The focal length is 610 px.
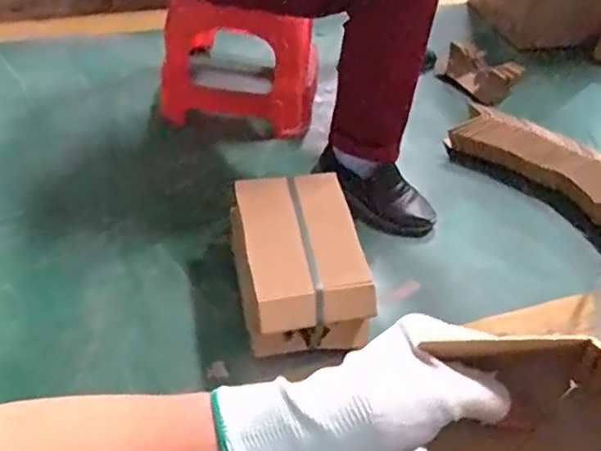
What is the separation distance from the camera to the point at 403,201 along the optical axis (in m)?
1.08

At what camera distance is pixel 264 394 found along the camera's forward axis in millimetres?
297

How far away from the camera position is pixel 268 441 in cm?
28.1

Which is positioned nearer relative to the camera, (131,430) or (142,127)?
(131,430)

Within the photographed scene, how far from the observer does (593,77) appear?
1.54 m

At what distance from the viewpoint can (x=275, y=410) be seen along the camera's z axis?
0.949 feet

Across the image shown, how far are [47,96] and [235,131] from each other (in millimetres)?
441

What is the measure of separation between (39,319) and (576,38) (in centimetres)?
146.5

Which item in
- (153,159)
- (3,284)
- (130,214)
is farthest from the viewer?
(153,159)

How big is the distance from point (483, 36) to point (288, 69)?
809mm

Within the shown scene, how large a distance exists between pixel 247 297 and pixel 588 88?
113.9cm

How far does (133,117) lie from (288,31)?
356 mm

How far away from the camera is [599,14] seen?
1558mm

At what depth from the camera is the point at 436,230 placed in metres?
1.08

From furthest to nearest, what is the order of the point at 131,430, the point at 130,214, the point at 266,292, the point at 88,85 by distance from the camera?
the point at 88,85, the point at 130,214, the point at 266,292, the point at 131,430

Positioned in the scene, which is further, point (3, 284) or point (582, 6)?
point (582, 6)

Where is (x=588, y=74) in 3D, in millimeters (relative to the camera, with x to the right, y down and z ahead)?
(735, -386, 1553)

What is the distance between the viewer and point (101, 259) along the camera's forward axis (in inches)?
37.59

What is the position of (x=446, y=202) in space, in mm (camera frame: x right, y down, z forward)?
(274, -42, 1141)

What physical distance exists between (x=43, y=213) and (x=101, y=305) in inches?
8.91

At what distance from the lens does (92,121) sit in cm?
119.1

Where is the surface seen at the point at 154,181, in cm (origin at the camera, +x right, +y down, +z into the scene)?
(-26.7, -8.0, 111.1)

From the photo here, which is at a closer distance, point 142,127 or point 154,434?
point 154,434
